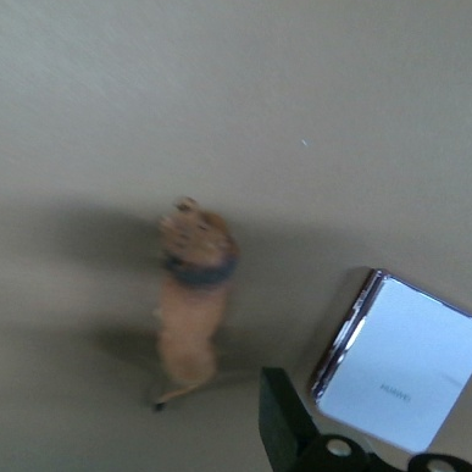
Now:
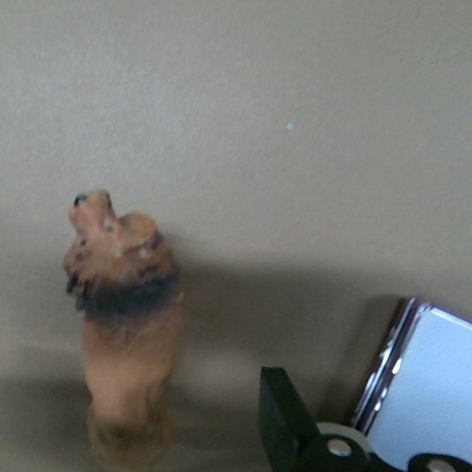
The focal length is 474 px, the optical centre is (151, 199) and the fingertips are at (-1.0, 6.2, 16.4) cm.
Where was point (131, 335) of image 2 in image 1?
[204, 296]
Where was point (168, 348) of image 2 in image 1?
[224, 303]
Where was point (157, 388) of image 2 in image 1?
[213, 331]
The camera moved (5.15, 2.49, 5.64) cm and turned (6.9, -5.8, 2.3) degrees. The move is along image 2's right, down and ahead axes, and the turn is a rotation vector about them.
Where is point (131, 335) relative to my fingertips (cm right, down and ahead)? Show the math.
Same point in image 1: (204, 296)
Lens distortion: small
Without the rotation = (204, 296) rotated by (-6.9, 5.8, -2.3) degrees = (261, 356)
Disparity in x = 261 - 131 = 130 px
Pixels from centre = 261 - 151 = 110 px
Depth = (focal length * move right - pixels from centre * move ahead) / disparity = (474 * 5.15 - 110 * 5.64) / 130 = (2441.1 - 620.4) / 130 = 1820.7 / 130 = 14.0 cm
Right of the camera = (x - centre x) * depth / focal length = (131 - 151) * 14.0 / 474 = -0.6 cm
Down from the camera = (y - centre y) * depth / focal length = (335 - 199) * 14.0 / 474 = 4.0 cm
From the fingertips = (right, down, depth) - fingertips = (-0.6, 4.0, 14.0) - (-1.0, 6.2, 16.4) = (0.4, -2.2, -2.4) cm
If I closed now, would that point be between the fingertips? no
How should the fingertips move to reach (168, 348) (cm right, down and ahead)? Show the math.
Same point in image 1: (224, 303)
Lens distortion: small
Without the rotation = (224, 303) rotated by (-6.9, 5.8, -2.3) degrees = (283, 364)
Disparity in x = 283 - 168 = 115 px
Pixels from centre = 283 - 151 = 132 px
Depth = (focal length * move right - pixels from centre * move ahead) / disparity = (474 * 5.15 - 132 * 5.64) / 115 = (2441.1 - 744.48) / 115 = 1696.62 / 115 = 14.8 cm
Right of the camera = (x - centre x) * depth / focal length = (168 - 151) * 14.8 / 474 = 0.5 cm
Down from the camera = (y - centre y) * depth / focal length = (348 - 199) * 14.8 / 474 = 4.7 cm
From the fingertips = (right, down, depth) - fingertips = (0.5, 4.7, 14.8) - (-1.0, 6.2, 16.4) = (1.5, -1.5, -1.6) cm
If I closed now, would that point be between the fingertips? maybe
